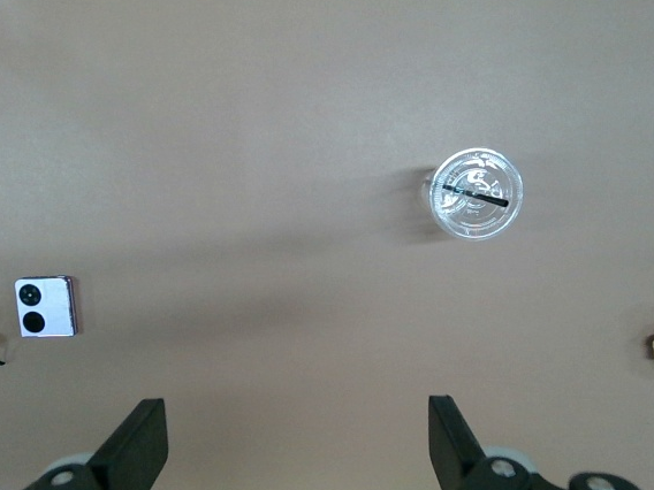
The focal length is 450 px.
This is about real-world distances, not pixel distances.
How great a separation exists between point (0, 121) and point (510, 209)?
0.667 meters

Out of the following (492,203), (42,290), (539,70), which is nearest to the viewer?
(492,203)

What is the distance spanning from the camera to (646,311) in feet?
2.042

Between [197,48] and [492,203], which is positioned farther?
[197,48]

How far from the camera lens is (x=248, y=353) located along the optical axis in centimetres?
64.7

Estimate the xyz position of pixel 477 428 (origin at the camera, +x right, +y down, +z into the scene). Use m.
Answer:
(0.222, 0.272, 0.656)

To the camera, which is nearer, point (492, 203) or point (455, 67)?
point (492, 203)

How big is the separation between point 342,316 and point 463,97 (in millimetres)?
340

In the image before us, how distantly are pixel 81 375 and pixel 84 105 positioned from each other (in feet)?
1.281

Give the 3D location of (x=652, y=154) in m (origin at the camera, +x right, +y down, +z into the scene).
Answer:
(0.435, -0.121, 0.588)

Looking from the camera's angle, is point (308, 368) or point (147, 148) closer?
point (147, 148)

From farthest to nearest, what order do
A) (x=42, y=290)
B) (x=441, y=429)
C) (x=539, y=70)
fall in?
(x=42, y=290) > (x=539, y=70) > (x=441, y=429)

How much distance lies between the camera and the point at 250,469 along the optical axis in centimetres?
67.6

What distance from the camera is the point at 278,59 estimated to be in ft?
1.910

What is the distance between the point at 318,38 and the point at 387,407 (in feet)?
1.720

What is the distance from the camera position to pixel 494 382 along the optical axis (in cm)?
64.4

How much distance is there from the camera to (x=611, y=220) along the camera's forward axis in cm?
60.3

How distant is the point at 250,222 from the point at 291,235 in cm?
6.0

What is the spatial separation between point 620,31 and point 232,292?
0.619m

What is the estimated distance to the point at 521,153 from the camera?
1.945 feet

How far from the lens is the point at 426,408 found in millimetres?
653

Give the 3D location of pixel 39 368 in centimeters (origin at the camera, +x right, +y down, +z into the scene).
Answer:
(-42.8, 18.4, 65.9)

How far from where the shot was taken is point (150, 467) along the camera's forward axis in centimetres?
13.7
